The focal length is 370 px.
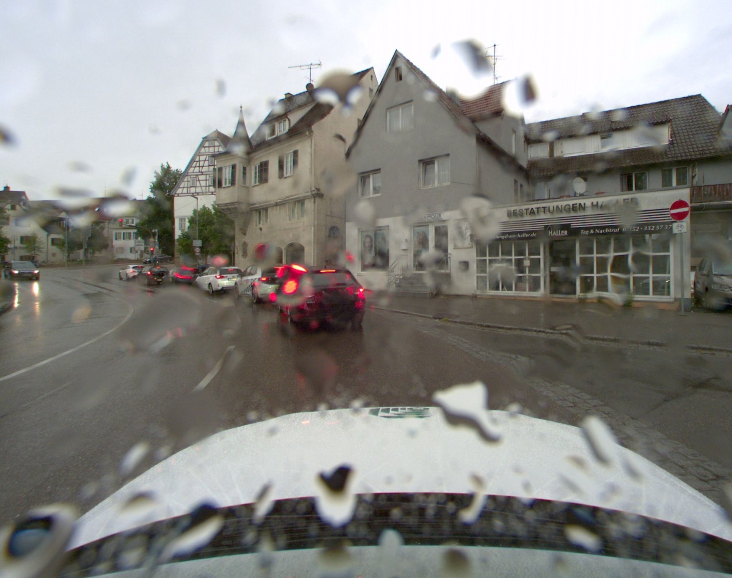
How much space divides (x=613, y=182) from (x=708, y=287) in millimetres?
11062

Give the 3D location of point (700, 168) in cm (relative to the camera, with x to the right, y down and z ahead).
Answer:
(1783, -628, 1819)

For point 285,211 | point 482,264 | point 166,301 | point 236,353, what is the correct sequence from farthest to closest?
point 285,211
point 166,301
point 482,264
point 236,353

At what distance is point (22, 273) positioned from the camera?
3422 cm

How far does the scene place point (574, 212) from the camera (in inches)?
506

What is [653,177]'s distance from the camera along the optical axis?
19.3 metres

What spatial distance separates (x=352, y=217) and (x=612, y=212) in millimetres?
12129

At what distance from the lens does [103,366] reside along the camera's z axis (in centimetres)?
640

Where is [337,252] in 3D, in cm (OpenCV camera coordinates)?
(-170, -232, 2361)

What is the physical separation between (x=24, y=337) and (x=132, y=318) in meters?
2.94

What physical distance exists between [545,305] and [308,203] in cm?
1530

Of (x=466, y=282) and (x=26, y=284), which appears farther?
(x=26, y=284)

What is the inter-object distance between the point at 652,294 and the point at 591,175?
1270 centimetres

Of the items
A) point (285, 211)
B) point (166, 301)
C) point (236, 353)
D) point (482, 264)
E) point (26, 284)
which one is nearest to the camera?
point (236, 353)

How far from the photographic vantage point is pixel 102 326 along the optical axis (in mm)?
10810

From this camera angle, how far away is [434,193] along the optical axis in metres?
16.5

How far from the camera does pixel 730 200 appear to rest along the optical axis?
55.2 feet

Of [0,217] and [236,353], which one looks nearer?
[236,353]

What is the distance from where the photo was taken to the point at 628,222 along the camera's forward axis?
38.6ft

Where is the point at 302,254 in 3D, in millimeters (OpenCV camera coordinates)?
(-3983, -2270, 24316)

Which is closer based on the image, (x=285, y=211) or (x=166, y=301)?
(x=166, y=301)

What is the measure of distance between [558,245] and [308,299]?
14358mm

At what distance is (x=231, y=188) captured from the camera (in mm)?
26276
